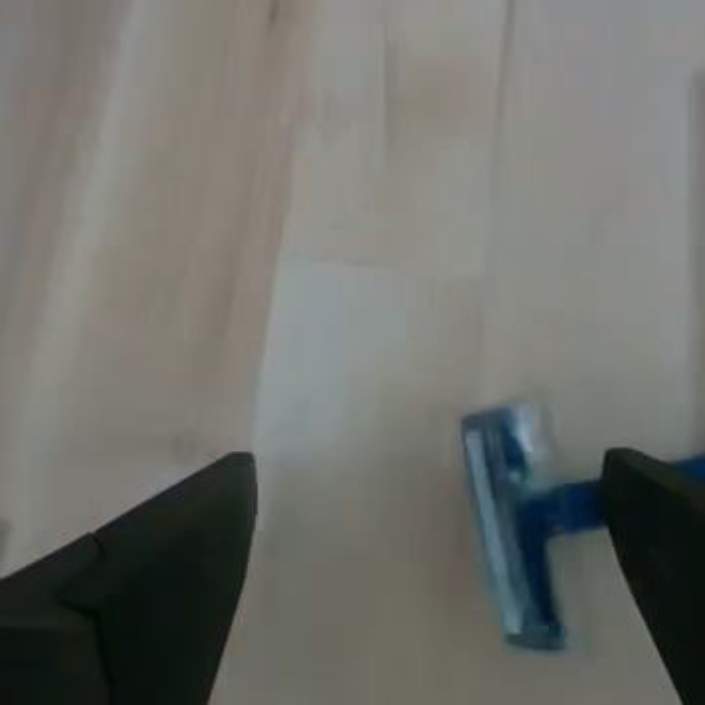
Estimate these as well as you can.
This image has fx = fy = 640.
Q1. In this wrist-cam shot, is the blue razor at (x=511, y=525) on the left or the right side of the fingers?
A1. I'm going with right.

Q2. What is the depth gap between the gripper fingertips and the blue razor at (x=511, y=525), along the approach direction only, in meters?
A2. Looks like 0.006 m.

